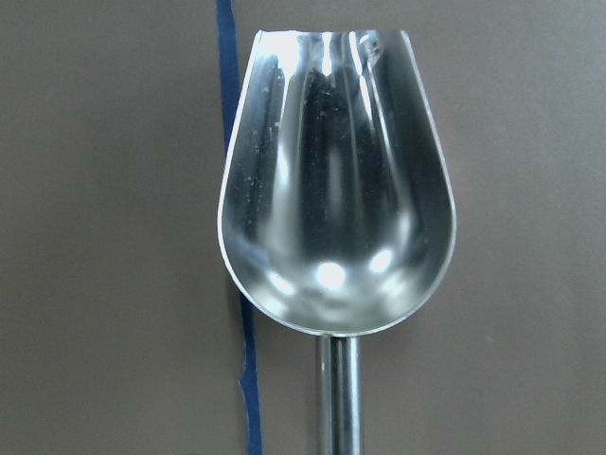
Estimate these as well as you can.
Q: Estimate the distance from the camera to the point at (113, 282). Report lengths in cm. Answer in a sentence.
A: The depth is 22.6 centimetres.
Q: Along the viewing direction, how far away is the point at (548, 76), in cm? Tell me briefly.
A: Roughly 22.5 centimetres.
Q: What's the camera depth reading for the point at (327, 332), in cm? Tell me briefly.
A: 18.8 centimetres from the camera.
Q: What's the depth to the point at (302, 388), in cm? Tell me briefly.
A: Maybe 22.2 centimetres.
Q: the depth at the point at (58, 141), in cm? Tell me briefly.
A: About 22.8 centimetres.
Q: what is distance of the point at (51, 408) to the camera
Report lengths in cm. Tell me briefly.
A: Estimated at 22.4 centimetres.
